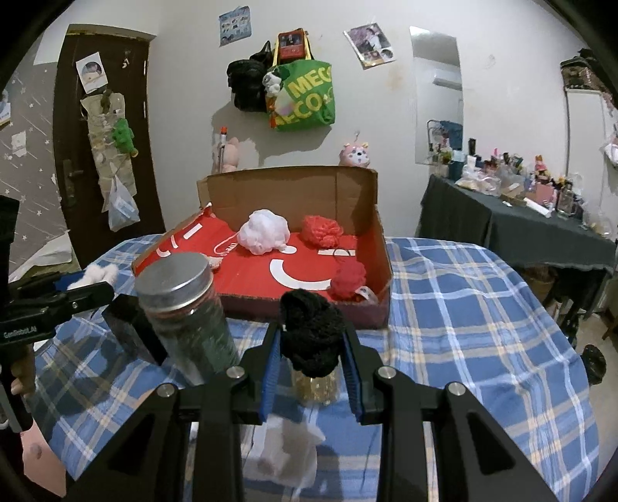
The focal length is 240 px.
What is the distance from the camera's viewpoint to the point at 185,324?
134 mm

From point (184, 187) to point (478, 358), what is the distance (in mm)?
1731

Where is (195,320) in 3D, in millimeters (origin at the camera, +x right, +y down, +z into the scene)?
(-74, 34, 138)

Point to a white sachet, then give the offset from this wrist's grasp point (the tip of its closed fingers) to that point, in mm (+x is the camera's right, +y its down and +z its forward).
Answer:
(286, 452), offset (-19, 104, 10)

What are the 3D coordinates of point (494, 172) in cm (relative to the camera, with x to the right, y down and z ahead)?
(91.0, -47.3, 83.0)

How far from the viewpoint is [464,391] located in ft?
0.199

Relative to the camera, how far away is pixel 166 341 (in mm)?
141

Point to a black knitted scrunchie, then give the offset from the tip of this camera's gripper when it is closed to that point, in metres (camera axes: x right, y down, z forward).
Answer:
(313, 328), offset (0.000, -0.010, -0.029)

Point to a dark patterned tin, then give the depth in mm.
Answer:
(131, 328), 180 mm

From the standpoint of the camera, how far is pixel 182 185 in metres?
1.401

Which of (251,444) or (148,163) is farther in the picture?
(148,163)

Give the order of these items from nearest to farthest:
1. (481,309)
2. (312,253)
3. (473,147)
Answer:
1. (481,309)
2. (312,253)
3. (473,147)

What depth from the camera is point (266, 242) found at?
0.392m

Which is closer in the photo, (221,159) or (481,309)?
(481,309)

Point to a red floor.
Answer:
[309,267]

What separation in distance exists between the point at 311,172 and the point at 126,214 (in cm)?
121.9

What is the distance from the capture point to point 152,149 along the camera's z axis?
127.4 cm

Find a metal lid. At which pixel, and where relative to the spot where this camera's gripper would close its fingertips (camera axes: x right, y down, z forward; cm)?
(174, 280), offset (-8.5, -2.9, 0.0)

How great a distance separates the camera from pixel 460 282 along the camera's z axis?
0.306m

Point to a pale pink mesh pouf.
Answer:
[263,232]

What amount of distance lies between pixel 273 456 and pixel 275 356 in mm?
114

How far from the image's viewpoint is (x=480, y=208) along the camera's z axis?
635 millimetres

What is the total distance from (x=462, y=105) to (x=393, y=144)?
519 millimetres
